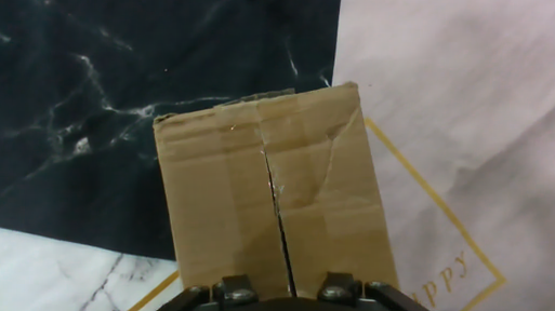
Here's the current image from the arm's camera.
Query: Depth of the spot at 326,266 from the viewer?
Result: Roughly 252mm
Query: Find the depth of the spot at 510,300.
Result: Roughly 388mm
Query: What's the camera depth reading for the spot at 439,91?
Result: Roughly 393mm
